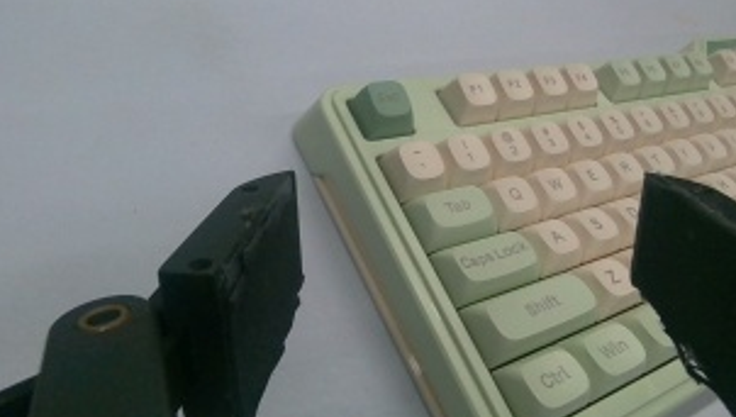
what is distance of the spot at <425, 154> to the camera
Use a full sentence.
In this image, the depth of the spot at <425, 154> is roughly 17.0 cm.
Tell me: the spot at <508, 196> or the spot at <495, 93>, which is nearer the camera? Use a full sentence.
Between the spot at <508, 196> and the spot at <495, 93>, the lens is nearest to the spot at <508, 196>.
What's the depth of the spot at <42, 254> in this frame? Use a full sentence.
The z-distance from the camera to the spot at <42, 254> is 16.3 cm.
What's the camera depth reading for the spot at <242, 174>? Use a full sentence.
The camera is separated from the spot at <242, 174> by 19.9 cm.
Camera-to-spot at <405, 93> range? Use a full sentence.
The image puts the spot at <405, 93> at a depth of 18.4 cm.
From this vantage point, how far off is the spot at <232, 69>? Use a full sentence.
From where the picture was taken, the spot at <232, 69> is about 23.5 cm away.
